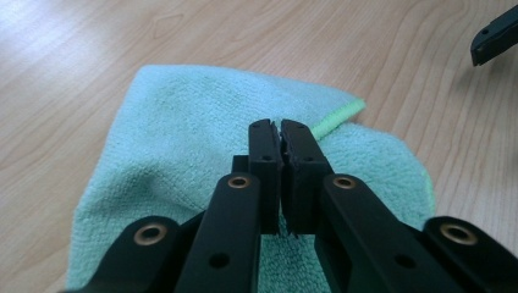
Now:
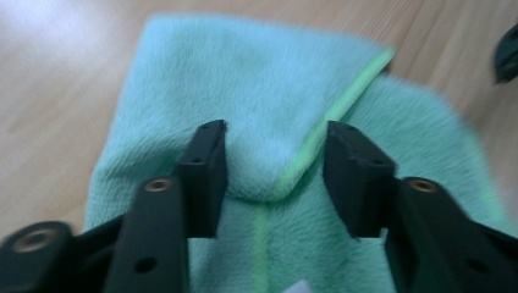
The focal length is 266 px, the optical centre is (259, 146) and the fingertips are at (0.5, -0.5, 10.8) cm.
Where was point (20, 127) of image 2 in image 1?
[4, 168]
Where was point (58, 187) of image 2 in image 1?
[40, 229]
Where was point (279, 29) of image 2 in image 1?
[257, 75]
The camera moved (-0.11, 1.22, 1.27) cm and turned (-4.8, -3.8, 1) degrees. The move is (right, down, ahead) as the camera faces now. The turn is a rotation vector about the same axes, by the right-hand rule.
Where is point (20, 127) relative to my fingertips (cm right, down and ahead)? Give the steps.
In image 1: (4, 168)
Lens distortion: small
Corrected for the turn = (4, 168) rotated by (4.8, 3.8, -1) degrees = (37, 149)
Shift in y = 149 − 127 = 22 px
Pixels from centre = 149 − 146 = 3 px
Depth = (focal length × move down − pixels from centre × move ahead) ÷ shift = (266 × 1.22 − 3 × 1.27) ÷ 22 = (324.52 − 3.81) ÷ 22 = 320.71 ÷ 22 = 14.6 cm
Right of the camera ≈ -13.3 cm
Down from the camera ≈ -1.1 cm
From the fingertips = (right, down, depth) − fingertips = (-13.3, -1.1, 14.6) − (0.5, -0.5, 10.8) = (-13.8, -0.6, 3.8) cm
Between the fingers? no
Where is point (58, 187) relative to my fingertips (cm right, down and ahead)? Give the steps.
In image 1: (40, 229)
Lens distortion: small
Corrected for the turn = (40, 229) rotated by (4.8, 3.8, -1) degrees = (74, 205)
Shift in y = 205 − 187 = 18 px
Pixels from centre = 205 − 146 = 59 px
Depth = (focal length × move down − pixels from centre × move ahead) ÷ shift = (266 × 1.22 − 59 × 1.27) ÷ 18 = (324.52 − 74.93) ÷ 18 = 249.59 ÷ 18 = 13.9 cm
Right of the camera = (x − centre x) × depth ÷ focal length = (58 − 259) × 13.9 ÷ 266 = -10.5 cm
Down from the camera = (y − centre y) × depth ÷ focal length = (187 − 146) × 13.9 ÷ 266 = 2.1 cm
From the fingertips = (right, down, depth) − fingertips = (-10.5, 2.1, 13.9) − (0.5, -0.5, 10.8) = (-11.0, 2.6, 3.1) cm
Between the fingers? no
